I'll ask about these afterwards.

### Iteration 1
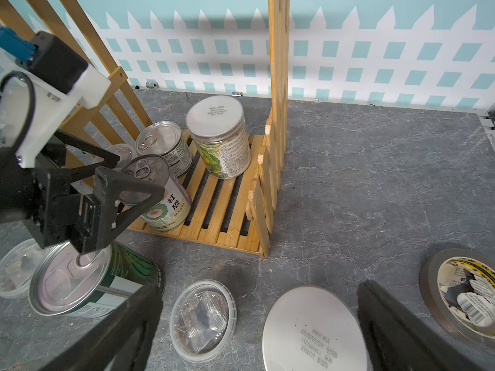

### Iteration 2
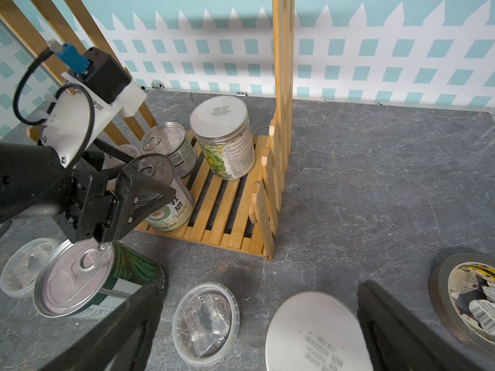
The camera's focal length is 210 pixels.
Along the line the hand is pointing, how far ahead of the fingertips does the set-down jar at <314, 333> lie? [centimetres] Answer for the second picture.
4.1cm
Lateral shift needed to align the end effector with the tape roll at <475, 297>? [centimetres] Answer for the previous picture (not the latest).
right 25.4cm
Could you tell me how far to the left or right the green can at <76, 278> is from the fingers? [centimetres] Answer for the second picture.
left 17.8cm
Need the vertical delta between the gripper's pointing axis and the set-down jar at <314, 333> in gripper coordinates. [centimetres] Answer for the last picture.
down 9.6cm
